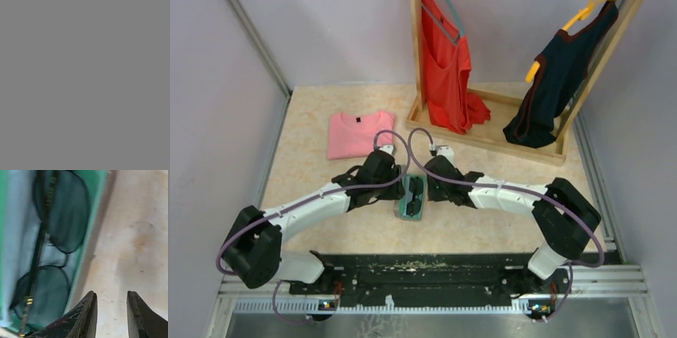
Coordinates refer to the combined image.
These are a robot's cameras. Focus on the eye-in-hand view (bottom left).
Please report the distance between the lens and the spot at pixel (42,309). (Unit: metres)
0.195 metres
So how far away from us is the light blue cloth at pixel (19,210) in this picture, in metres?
0.169 metres
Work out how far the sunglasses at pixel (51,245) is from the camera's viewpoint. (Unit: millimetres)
184 millimetres
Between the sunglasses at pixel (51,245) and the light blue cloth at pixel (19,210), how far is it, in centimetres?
3.4 centimetres
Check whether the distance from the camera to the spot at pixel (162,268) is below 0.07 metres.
No
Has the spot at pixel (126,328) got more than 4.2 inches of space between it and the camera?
Yes
